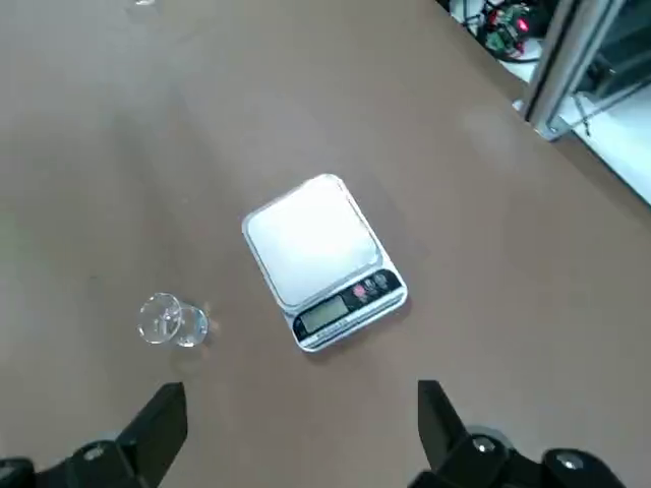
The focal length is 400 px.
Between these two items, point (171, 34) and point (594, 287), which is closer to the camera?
point (594, 287)

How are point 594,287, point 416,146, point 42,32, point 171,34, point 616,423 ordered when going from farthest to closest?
point 42,32, point 171,34, point 416,146, point 594,287, point 616,423

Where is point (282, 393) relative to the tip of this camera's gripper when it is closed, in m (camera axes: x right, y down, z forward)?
(-0.045, 0.124, 0.317)

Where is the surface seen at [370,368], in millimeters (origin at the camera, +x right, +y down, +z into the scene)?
(52, 145, 464)

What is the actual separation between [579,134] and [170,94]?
2.119 ft

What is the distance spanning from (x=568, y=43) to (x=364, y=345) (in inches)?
15.56

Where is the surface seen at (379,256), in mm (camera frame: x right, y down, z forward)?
(65, 14, 485)

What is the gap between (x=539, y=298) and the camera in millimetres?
456

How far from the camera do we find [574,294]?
17.75 inches

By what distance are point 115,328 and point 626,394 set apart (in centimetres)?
62.3

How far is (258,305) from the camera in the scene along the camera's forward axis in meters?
0.518

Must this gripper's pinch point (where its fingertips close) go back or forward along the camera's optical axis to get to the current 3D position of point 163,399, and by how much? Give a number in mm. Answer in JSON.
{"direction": "back", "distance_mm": 30}

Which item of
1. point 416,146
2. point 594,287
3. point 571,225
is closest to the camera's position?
point 594,287

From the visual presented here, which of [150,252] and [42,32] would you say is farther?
[42,32]

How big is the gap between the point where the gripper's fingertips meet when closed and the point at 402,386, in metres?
0.328

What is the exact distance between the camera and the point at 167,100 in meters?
0.686

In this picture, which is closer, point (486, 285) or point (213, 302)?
point (486, 285)

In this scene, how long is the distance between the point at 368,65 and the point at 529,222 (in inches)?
13.71

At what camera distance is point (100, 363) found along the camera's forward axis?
0.531 metres

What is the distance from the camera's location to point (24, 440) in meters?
0.511

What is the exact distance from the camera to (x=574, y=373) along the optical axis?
1.387 feet

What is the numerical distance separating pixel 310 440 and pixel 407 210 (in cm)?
30.8

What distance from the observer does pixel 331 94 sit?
0.622 meters

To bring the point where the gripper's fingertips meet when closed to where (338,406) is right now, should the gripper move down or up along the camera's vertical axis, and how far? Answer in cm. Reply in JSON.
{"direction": "down", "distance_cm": 13.2}

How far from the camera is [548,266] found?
1.531ft

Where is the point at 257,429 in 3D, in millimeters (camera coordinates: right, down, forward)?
(-81, 217, 463)

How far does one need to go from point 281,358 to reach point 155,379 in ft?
0.563
